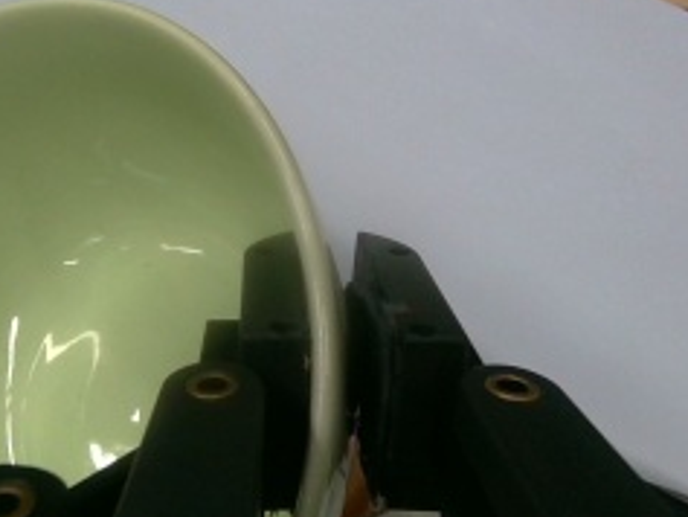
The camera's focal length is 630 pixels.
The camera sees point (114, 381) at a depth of 16 centimeters.
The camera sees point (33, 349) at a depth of 17 centimeters.
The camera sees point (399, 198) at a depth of 26 centimeters.
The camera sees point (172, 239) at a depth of 16 centimeters.
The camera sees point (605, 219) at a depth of 26 centimeters.
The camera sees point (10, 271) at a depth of 16 centimeters.
